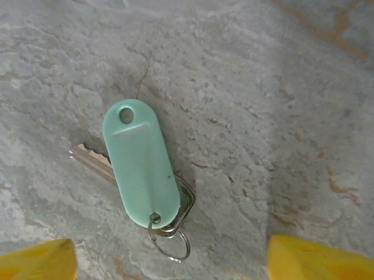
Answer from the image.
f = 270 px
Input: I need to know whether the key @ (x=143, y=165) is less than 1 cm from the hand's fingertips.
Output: No
